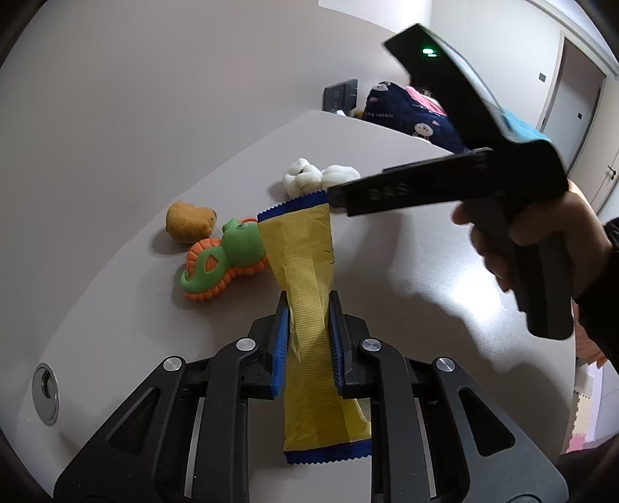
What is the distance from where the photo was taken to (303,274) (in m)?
0.11

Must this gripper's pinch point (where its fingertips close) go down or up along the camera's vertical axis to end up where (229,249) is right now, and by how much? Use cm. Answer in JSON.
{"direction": "up", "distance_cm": 3.3}

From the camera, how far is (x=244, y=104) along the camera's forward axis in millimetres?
258

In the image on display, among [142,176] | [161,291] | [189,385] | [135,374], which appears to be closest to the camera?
[189,385]

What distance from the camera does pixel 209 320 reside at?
0.497ft

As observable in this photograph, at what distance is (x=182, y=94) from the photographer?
176mm

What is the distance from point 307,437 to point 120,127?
9.90 inches

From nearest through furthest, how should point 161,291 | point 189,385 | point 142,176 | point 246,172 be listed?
point 189,385, point 161,291, point 142,176, point 246,172

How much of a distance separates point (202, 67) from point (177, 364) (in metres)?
0.26

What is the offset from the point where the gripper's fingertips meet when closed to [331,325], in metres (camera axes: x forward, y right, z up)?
(-0.037, 0.009, 0.003)

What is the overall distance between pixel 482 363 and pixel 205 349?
0.20m

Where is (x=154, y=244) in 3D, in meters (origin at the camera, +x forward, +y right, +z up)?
(0.192, -0.147, 0.003)

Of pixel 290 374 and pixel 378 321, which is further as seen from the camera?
pixel 378 321

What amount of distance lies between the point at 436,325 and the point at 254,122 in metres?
0.32

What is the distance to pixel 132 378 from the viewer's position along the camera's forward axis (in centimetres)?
11.6

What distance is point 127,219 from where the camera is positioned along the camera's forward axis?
0.604 ft

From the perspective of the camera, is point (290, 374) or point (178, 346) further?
point (178, 346)

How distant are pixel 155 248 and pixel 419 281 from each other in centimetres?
23.3

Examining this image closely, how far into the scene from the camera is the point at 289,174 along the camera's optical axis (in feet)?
0.75

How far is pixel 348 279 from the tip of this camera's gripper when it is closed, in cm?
5.6

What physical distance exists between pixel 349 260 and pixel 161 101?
0.23 metres

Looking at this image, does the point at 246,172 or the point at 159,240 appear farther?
the point at 246,172

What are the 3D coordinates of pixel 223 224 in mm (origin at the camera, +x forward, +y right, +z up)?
(209, -80, 21)

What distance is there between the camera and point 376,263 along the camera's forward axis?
18.8cm

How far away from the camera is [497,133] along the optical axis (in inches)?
2.83

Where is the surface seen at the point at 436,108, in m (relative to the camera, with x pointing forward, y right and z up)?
(0.532, 0.362, 0.398)

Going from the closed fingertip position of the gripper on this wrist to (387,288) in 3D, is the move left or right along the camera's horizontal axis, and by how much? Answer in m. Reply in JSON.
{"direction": "right", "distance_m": 0.058}
